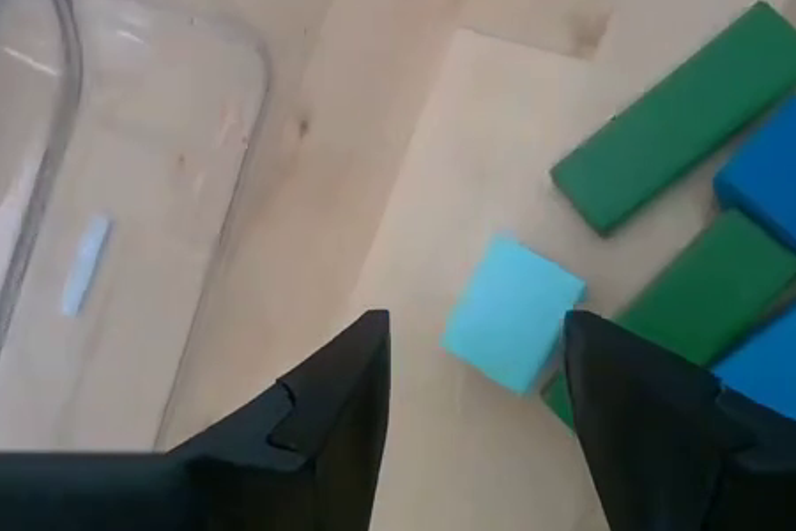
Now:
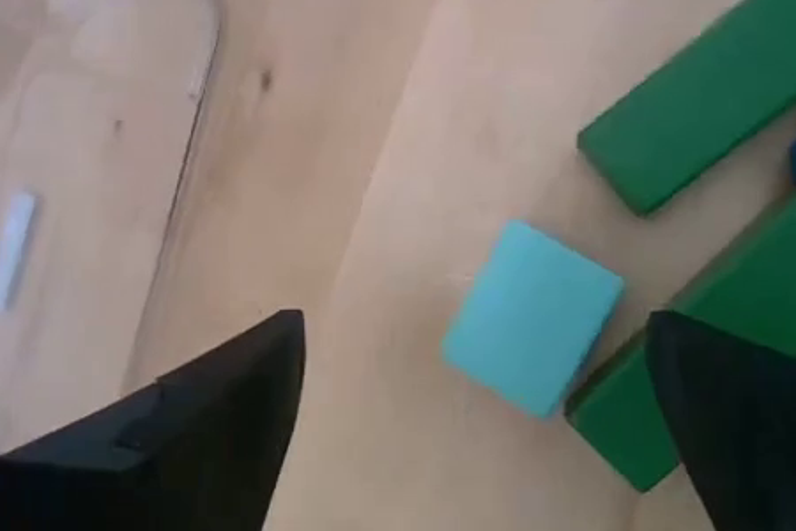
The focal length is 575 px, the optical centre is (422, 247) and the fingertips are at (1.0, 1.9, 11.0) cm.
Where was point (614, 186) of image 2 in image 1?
[579, 210]
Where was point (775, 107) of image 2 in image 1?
[701, 150]
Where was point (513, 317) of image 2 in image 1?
[497, 312]
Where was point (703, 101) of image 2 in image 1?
[644, 144]
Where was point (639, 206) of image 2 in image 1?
[598, 226]
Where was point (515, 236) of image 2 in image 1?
[502, 249]
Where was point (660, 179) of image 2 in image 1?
[613, 205]
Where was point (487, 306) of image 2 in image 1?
[478, 305]
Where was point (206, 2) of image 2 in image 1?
[258, 67]
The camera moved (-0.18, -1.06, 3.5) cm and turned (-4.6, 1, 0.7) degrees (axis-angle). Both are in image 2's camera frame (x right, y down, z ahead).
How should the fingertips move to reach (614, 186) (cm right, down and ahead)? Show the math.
Match in image 1: (579, 210)
Lens distortion: small
Corrected for the turn = (579, 210) rotated by (4.6, -1, -0.7) degrees = (569, 162)
Disparity in x = 569 - 614 = -45 px
Pixels from centre = 569 - 422 = 147 px
Depth = (focal length * move right - pixels from centre * move ahead) / disparity = (575 * (-0.18) - 147 * 3.5) / (-45) = (-103.5 - 514.5) / (-45) = -618 / (-45) = 13.7 cm
Right of the camera = (x - centre x) * depth / focal length = (614 - 422) * 13.7 / 575 = 4.6 cm
Down from the camera = (y - centre y) * depth / focal length = (186 - 247) * 13.7 / 575 = -1.5 cm
From the fingertips = (right, down, depth) - fingertips = (4.6, -1.5, 13.7) - (1.0, 1.9, 11.0) = (3.6, -3.4, 2.7) cm
Between the fingers? no
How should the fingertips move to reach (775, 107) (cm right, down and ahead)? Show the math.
Match in image 1: (701, 150)
Lens distortion: small
Corrected for the turn = (701, 150) rotated by (4.6, -1, -0.7) degrees = (692, 99)
Disparity in x = 692 - 775 = -83 px
Pixels from centre = 692 - 422 = 270 px
Depth = (focal length * move right - pixels from centre * move ahead) / disparity = (575 * (-0.18) - 270 * 3.5) / (-83) = (-103.5 - 945) / (-83) = -1048.5 / (-83) = 12.6 cm
Right of the camera = (x - centre x) * depth / focal length = (775 - 422) * 12.6 / 575 = 7.7 cm
Down from the camera = (y - centre y) * depth / focal length = (107 - 247) * 12.6 / 575 = -3.1 cm
From the fingertips = (right, down, depth) - fingertips = (7.7, -3.1, 12.6) - (1.0, 1.9, 11.0) = (6.7, -5.0, 1.6) cm
Between the fingers? no
